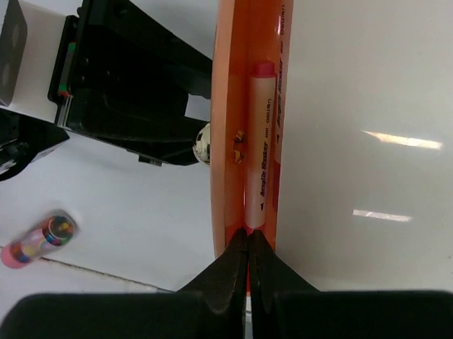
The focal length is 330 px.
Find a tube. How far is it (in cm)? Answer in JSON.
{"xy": [39, 241], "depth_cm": 43.6}
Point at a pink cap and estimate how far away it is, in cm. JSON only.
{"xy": [265, 69], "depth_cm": 13.0}
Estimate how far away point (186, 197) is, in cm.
41.6
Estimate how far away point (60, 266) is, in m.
0.506
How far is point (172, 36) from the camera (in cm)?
20.0
